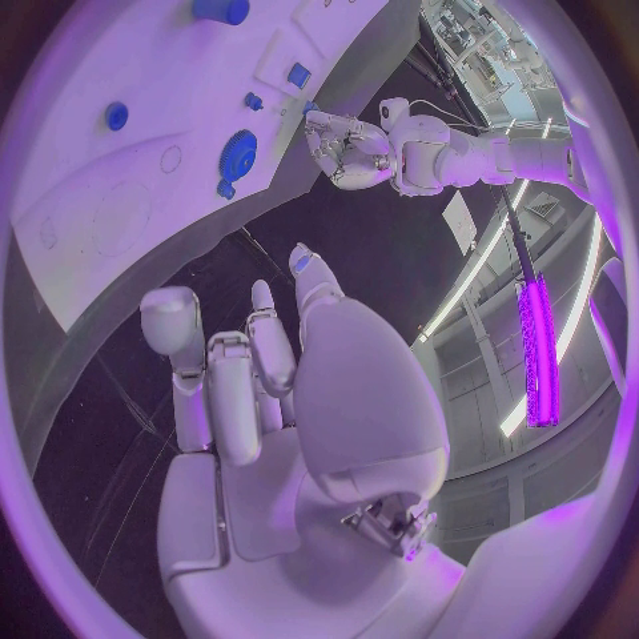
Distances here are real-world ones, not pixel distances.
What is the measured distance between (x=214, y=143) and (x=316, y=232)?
0.856m

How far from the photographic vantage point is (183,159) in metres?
0.122

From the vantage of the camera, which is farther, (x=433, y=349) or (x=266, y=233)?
(x=433, y=349)

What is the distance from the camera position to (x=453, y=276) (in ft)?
3.005

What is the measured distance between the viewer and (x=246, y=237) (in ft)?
3.175

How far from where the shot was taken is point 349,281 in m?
1.023

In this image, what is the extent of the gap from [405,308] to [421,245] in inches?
12.48

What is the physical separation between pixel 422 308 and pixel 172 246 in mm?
1193

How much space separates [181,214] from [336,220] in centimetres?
86.4

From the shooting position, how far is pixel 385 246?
36.35 inches

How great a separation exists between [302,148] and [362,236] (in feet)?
2.148

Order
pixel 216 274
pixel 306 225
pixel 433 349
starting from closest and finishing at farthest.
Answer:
pixel 216 274, pixel 306 225, pixel 433 349

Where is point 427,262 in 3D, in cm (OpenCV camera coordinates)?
(67.9, -26.6, 91.2)

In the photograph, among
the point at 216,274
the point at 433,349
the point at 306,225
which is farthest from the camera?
the point at 433,349

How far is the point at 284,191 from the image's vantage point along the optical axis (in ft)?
1.468

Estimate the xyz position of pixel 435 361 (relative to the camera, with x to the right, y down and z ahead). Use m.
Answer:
(1.936, 0.531, 2.409)

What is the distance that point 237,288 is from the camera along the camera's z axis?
825 mm

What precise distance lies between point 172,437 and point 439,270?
4.845 ft

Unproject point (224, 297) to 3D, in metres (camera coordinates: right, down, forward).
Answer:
(-0.403, -0.079, 0.759)

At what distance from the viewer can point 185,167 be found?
132mm

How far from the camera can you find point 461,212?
0.794m

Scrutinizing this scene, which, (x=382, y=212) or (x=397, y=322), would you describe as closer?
(x=382, y=212)

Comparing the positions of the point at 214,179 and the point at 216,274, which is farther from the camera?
the point at 216,274
